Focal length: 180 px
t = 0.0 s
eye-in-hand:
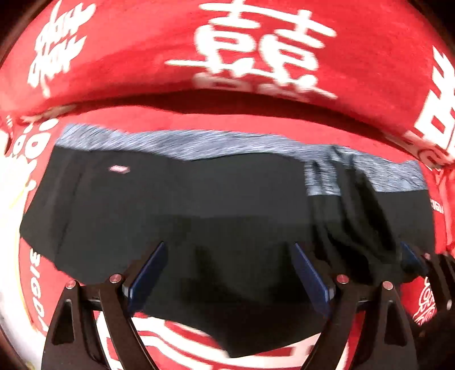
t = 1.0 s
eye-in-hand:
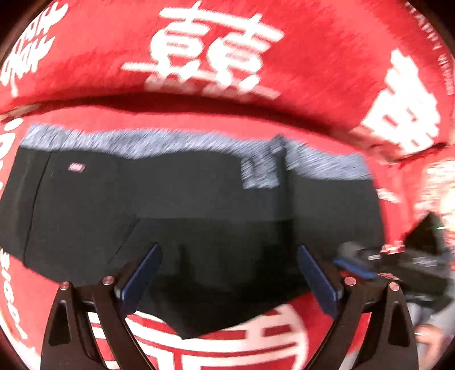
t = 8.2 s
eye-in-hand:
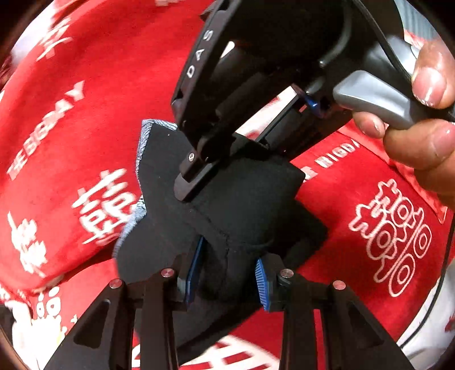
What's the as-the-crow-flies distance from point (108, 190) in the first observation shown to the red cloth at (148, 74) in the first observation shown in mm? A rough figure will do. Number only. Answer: 180
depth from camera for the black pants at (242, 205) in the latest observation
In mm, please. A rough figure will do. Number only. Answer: 102
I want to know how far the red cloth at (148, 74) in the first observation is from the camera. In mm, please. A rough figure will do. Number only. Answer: 201
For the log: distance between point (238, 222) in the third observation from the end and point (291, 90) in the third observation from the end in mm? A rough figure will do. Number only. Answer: 195
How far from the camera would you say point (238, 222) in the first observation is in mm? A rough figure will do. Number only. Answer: 192
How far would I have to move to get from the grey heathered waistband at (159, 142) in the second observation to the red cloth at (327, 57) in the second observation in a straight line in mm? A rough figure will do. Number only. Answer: 263
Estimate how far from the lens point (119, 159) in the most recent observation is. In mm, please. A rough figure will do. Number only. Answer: 252
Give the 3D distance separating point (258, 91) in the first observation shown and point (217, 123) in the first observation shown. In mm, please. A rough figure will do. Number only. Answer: 81
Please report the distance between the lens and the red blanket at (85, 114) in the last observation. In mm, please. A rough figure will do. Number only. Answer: 208
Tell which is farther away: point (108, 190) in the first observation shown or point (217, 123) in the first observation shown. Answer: point (217, 123) in the first observation shown
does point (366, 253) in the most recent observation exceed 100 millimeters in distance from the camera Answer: Yes.
